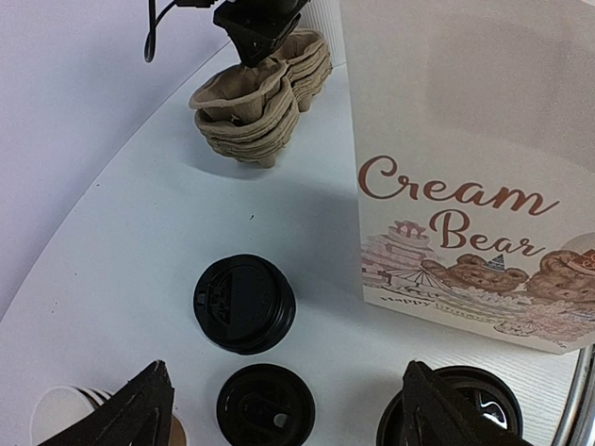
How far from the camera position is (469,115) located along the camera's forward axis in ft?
0.287

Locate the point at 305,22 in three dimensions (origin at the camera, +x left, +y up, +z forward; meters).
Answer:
(-0.013, 0.301, 0.418)

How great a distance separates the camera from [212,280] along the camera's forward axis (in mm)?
287

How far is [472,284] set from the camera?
17.5 centimetres

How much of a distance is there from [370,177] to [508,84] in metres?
0.072

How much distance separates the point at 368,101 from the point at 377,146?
2.1 centimetres

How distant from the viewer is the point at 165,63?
1.758ft

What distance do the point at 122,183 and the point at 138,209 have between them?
7.9 cm

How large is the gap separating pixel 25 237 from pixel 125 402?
1.752ft

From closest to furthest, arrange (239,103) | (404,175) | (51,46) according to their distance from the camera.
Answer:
1. (404,175)
2. (239,103)
3. (51,46)

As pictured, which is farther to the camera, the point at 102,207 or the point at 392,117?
the point at 102,207

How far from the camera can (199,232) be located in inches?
14.57

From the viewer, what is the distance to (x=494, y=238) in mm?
129

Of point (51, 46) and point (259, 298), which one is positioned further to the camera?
point (51, 46)

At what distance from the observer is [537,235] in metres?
0.114

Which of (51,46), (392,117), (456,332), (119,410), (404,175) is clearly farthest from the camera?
(51,46)

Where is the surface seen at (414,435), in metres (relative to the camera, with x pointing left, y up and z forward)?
(-0.037, -0.066, 0.081)

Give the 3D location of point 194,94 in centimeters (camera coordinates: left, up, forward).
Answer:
(11.9, 14.9, 34.1)

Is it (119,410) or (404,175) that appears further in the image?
(404,175)

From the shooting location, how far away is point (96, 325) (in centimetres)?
33.3

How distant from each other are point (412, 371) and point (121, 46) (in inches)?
23.56

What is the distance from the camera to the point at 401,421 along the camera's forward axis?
0.152 metres

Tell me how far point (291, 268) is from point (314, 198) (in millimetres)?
86
